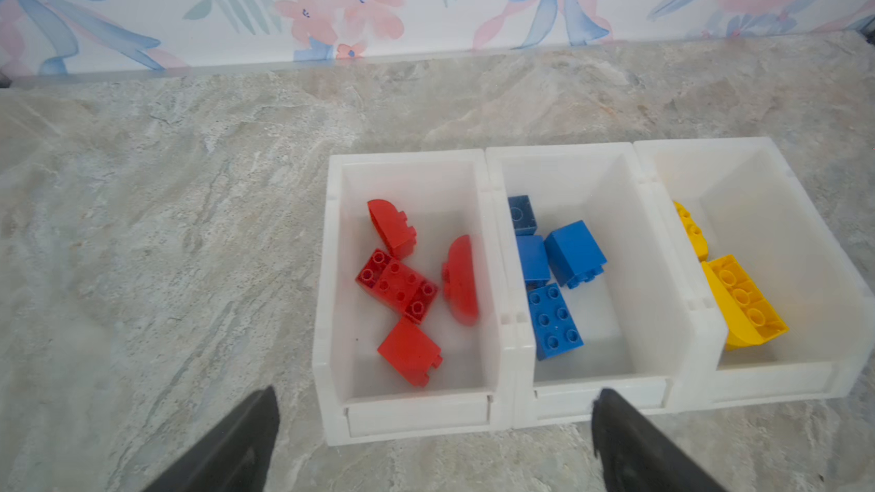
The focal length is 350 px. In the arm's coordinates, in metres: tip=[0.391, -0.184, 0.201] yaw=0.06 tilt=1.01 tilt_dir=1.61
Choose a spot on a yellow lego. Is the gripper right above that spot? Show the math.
Yellow lego: pixel (754, 322)
Spot straight below the gripper: (424, 425)
Gap right in the picture ≈ 0.264 m
Gap up in the picture ≈ 0.063 m
Picture right, in the arm's axes = (cos(yaw), sin(yaw)) = (cos(0.06), sin(0.06)) = (0.998, 0.060)
Picture up, in the arm's axes = (-sin(yaw), cos(yaw)) = (-0.060, 0.998)
Move = gap right · picture right + gap up · picture up = 0.264 · (0.998, 0.060) + 0.063 · (-0.060, 0.998) = (0.260, 0.079) m
Target = tip + move = (0.391, -0.184) + (0.260, 0.079) = (0.651, -0.105) m
Length of the move = √(0.260² + 0.079²) = 0.272 m
Lined up (within 0.02 m)? 0.272 ≥ 0.02, so no
